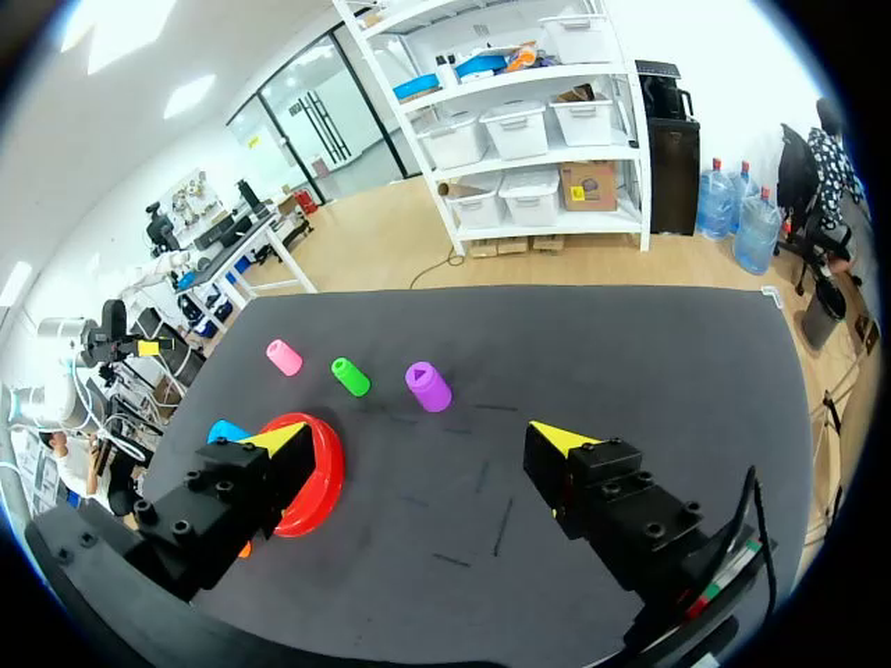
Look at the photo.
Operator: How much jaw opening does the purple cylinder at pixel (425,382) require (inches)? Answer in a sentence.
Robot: Width-wise, the purple cylinder at pixel (425,382) comes in at 1.3 inches.
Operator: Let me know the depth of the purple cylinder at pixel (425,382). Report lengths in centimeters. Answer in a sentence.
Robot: The purple cylinder at pixel (425,382) is at a depth of 28.3 centimeters.
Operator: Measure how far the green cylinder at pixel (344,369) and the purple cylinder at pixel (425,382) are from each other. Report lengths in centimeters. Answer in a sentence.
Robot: Between the green cylinder at pixel (344,369) and the purple cylinder at pixel (425,382), the distance is 11.6 centimeters.
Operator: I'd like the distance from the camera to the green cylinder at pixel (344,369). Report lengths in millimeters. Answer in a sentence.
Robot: The z-distance from the camera to the green cylinder at pixel (344,369) is 345 millimeters.
